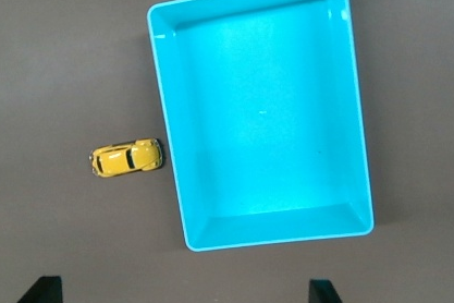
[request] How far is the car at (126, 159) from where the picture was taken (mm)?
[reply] 611 millimeters
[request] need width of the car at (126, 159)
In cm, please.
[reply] 4.1 centimeters
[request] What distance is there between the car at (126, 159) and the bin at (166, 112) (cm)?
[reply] 11.9 centimeters
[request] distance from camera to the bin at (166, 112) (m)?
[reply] 0.535 meters
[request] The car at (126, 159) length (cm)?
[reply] 10.7 centimeters
